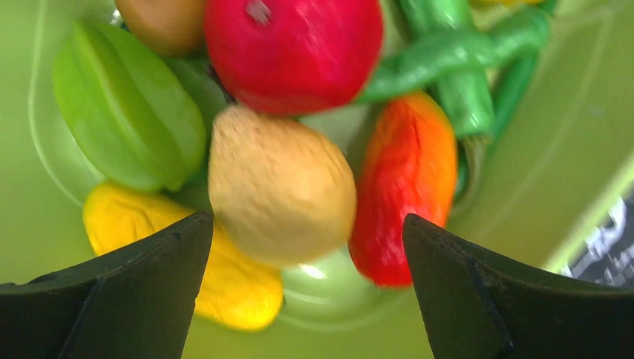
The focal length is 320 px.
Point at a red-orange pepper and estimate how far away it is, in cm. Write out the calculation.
Pixel: (407, 179)
Opposite edges: (381, 287), (428, 97)
Apparent size = √((428 - 381)² + (287 - 97)²) = 196 px
Physical size ≈ 10.8 cm
Distance = focal length × physical size / apparent size = 320 × 10.8 / 196 = 17.6 cm
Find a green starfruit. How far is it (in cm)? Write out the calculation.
Pixel: (127, 116)
Opposite edges: (64, 42), (189, 180)
Apparent size = √((189 - 64)² + (180 - 42)²) = 186 px
Physical size ≈ 8.9 cm
Distance = focal length × physical size / apparent size = 320 × 8.9 / 186 = 15.3 cm
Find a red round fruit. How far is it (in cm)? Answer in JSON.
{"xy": [291, 48], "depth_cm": 11.8}
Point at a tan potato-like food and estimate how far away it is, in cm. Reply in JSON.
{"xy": [280, 194], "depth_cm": 13.8}
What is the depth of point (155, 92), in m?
0.16
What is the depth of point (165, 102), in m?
0.16
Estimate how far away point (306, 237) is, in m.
0.14
